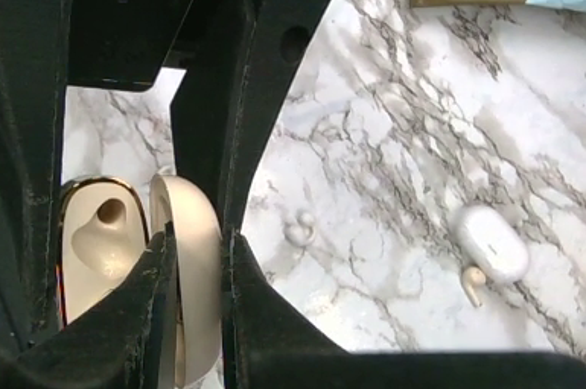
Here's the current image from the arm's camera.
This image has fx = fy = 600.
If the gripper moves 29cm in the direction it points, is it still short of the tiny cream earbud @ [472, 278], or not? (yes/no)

no

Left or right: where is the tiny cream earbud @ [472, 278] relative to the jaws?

Aligning the TCP with the tiny cream earbud @ [472, 278] requires a shift to the right.

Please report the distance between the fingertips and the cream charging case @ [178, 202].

The separation between the fingertips and the cream charging case @ [178, 202] measures 0.5in.

